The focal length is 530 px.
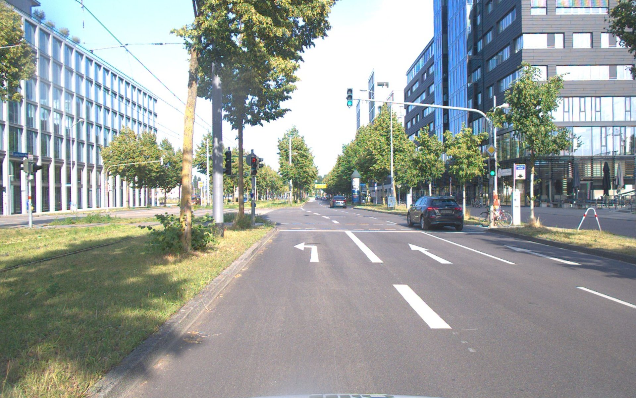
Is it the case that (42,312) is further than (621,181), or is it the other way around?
(621,181)

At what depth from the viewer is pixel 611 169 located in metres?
56.4

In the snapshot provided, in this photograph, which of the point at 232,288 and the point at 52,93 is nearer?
the point at 232,288

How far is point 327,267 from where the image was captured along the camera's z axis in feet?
36.7

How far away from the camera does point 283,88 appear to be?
67.4ft

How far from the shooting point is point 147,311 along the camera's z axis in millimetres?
6065

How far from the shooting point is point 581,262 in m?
12.4

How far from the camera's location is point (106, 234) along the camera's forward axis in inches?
751

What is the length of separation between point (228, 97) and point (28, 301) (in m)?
14.6

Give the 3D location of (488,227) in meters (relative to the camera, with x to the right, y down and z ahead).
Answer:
(7.36, 1.34, 23.77)

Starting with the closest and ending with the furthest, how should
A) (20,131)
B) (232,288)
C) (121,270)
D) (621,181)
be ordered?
(232,288)
(121,270)
(621,181)
(20,131)

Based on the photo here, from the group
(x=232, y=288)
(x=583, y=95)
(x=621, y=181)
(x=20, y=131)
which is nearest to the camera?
(x=232, y=288)

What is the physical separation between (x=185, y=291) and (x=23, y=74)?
18284 mm

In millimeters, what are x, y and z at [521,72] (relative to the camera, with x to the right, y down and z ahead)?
(7968, -4700, 21480)

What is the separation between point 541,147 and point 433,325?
16.5 metres

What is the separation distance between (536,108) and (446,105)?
475 cm

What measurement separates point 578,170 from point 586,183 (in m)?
1.68

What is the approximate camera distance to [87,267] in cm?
1080

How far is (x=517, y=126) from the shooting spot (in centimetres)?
2194

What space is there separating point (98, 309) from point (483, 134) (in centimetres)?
2828

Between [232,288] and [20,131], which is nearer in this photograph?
[232,288]

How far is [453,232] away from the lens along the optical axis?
72.4 feet

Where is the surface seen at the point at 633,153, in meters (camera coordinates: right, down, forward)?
(32.48, -4.22, 56.00)
